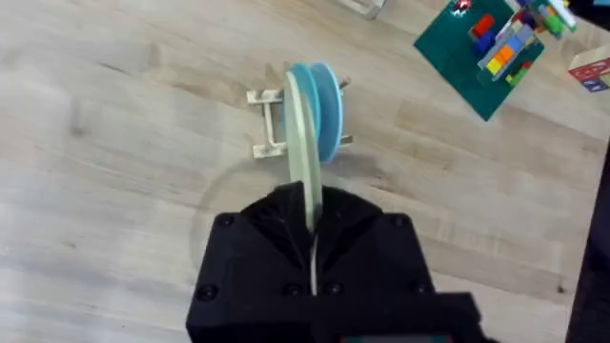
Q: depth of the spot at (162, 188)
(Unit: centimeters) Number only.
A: 42
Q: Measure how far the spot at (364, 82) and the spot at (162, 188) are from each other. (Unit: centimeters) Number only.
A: 30
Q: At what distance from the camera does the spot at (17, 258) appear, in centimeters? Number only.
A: 39
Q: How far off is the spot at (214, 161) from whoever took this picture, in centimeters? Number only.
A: 44
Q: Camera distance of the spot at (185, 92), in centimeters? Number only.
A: 43
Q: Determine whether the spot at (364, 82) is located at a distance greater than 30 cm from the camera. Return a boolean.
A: True
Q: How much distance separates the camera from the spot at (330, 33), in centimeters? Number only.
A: 47
